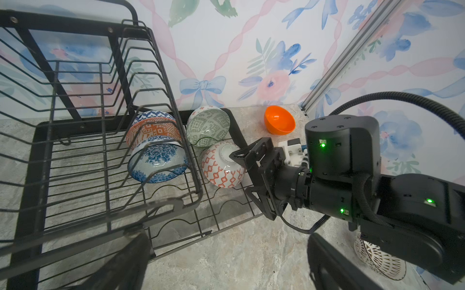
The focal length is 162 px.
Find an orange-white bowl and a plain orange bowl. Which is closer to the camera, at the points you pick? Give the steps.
Orange-white bowl: pixel (221, 168), depth ~ 36.7 cm
Plain orange bowl: pixel (280, 120), depth ~ 57.7 cm
Compare the depths: 36.7 < 57.7
Closer to the camera: orange-white bowl
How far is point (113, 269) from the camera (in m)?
0.067
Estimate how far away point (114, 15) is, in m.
0.301
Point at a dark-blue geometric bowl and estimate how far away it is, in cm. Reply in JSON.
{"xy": [154, 115], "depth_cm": 32.3}
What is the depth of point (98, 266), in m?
0.276
